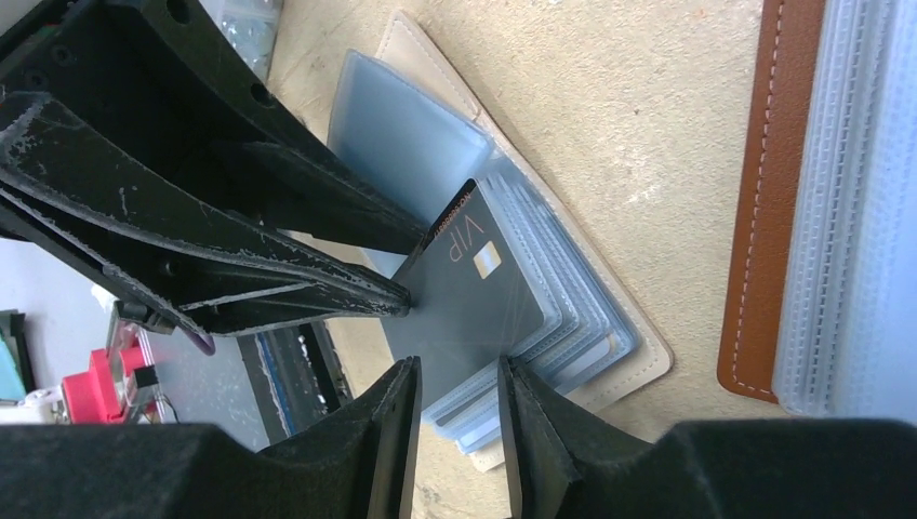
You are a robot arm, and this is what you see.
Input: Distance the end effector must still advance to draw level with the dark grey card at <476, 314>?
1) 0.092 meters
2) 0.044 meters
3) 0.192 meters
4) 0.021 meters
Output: 4
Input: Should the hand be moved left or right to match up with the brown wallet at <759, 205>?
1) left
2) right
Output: 2
